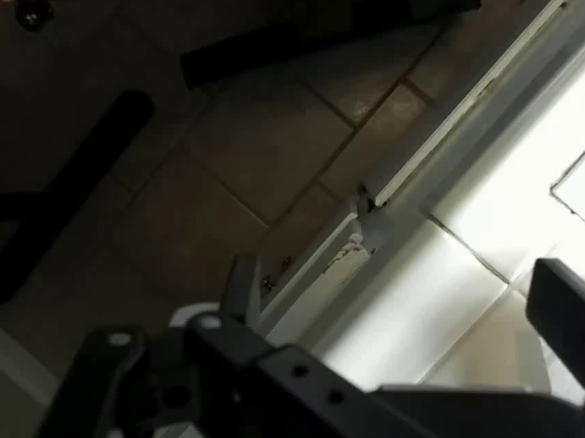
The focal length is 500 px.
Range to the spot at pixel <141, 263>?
129.8 centimetres.
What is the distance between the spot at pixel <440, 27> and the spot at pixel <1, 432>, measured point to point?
133.3 centimetres.
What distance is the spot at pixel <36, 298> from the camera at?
135.0 centimetres.
